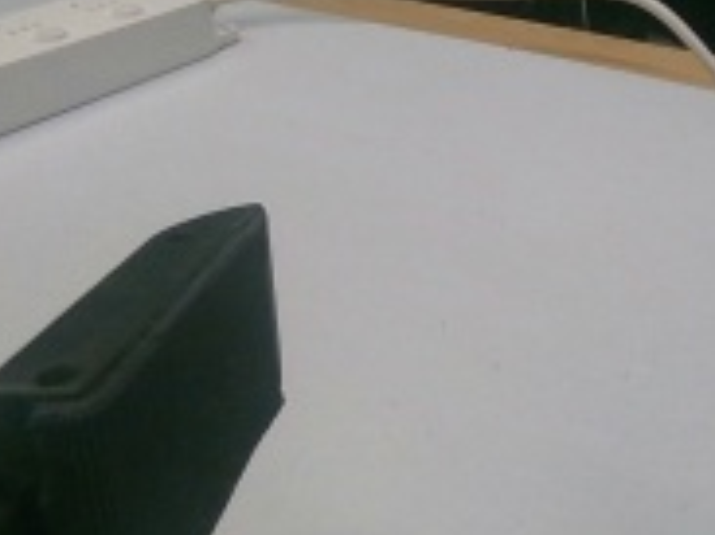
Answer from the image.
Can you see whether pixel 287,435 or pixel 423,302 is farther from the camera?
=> pixel 423,302
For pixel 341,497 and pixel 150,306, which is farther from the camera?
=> pixel 341,497
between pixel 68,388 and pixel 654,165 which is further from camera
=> pixel 654,165
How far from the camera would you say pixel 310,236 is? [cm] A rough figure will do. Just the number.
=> 32
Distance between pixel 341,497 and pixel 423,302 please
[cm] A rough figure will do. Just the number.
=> 8
